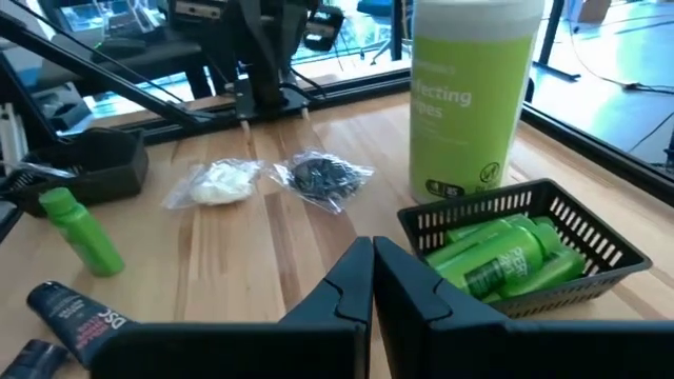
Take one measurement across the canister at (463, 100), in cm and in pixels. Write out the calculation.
Actual size ≈ 9.9 cm
Edges: (409, 99), (522, 103)
Size in pixels = √((522 - 409)² + (103 - 99)²) = 113 px
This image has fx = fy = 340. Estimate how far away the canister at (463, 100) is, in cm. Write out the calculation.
Depth = focal length · actual size / size in pixels = 340 · 9.9 / 113 = 29.8 cm
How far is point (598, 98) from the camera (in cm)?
235.4
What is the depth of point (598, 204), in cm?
36.6
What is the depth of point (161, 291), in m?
0.326
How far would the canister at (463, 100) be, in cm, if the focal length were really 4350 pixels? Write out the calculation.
Depth = focal length · actual size / size in pixels = 4350 · 9.9 / 113 = 381.1 cm
